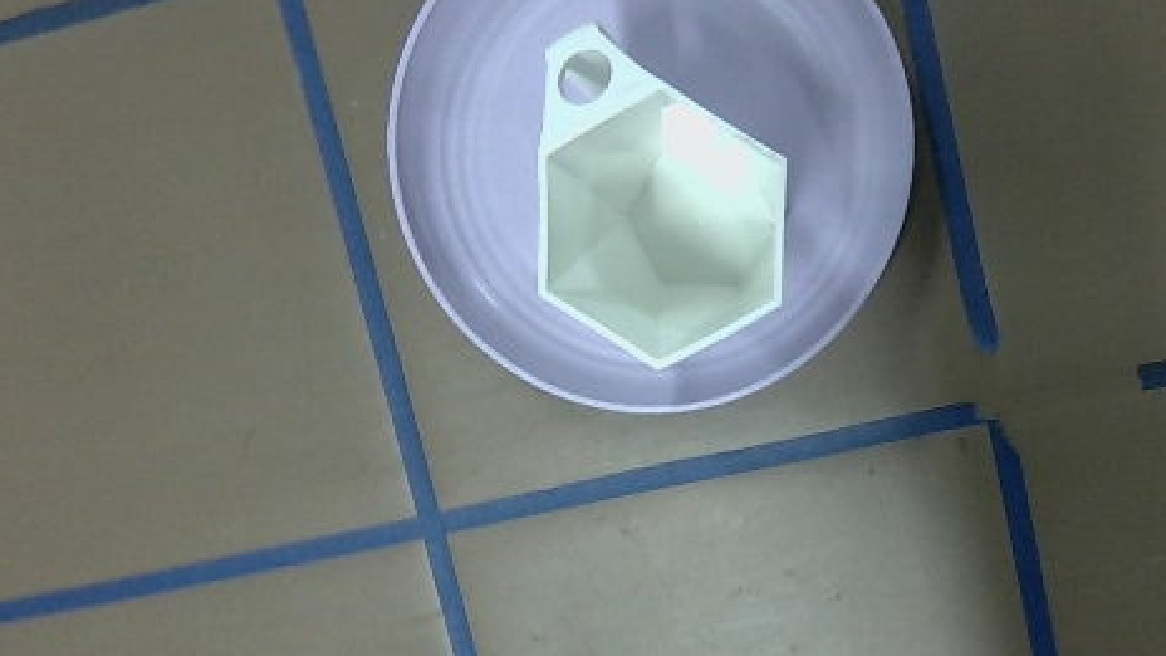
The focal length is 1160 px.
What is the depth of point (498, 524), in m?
0.488
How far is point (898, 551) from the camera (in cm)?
47.5
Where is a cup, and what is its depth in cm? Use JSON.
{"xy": [659, 222], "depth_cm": 43.2}
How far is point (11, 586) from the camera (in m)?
0.511
